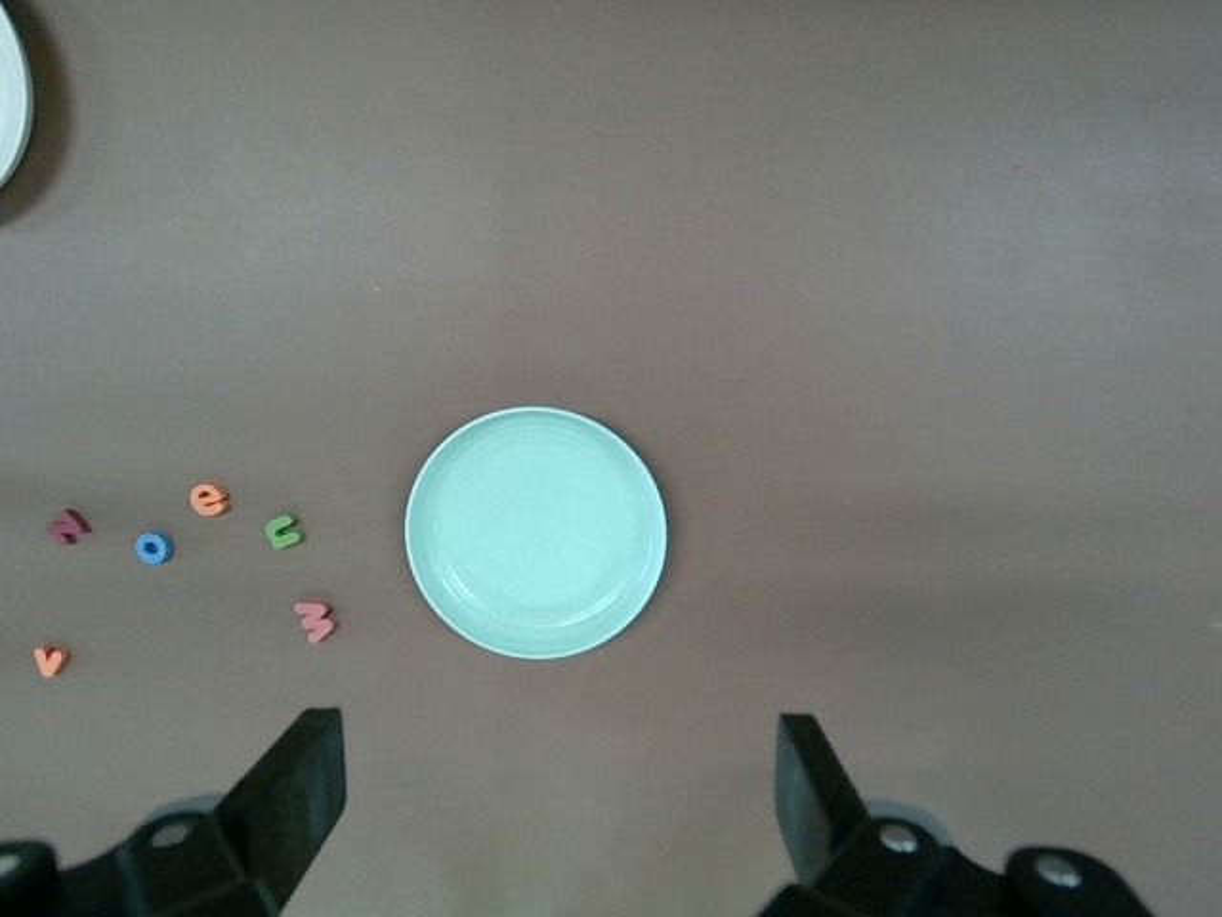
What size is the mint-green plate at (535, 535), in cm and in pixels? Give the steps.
Actual span ≈ 19.9 cm
Edge pixels: (405, 533), (667, 533)
Span in pixels = 667 - 405 = 262 px
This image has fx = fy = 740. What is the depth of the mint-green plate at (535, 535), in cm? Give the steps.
Depth = focal length × actual span / span in pixels = 740 × 19.9 / 262 = 56.2 cm
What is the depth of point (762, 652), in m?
0.600
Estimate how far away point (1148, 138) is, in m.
0.524
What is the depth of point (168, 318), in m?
0.562
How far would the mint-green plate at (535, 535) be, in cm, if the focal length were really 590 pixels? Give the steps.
Depth = focal length × actual span / span in pixels = 590 × 19.9 / 262 = 44.8 cm
